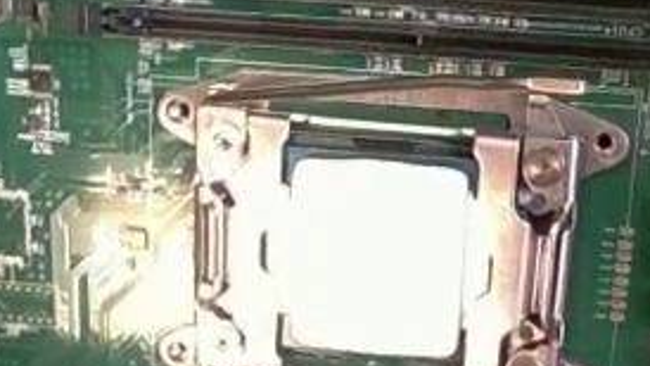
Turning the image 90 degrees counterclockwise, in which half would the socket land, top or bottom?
Top
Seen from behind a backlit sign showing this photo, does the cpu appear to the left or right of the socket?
Right
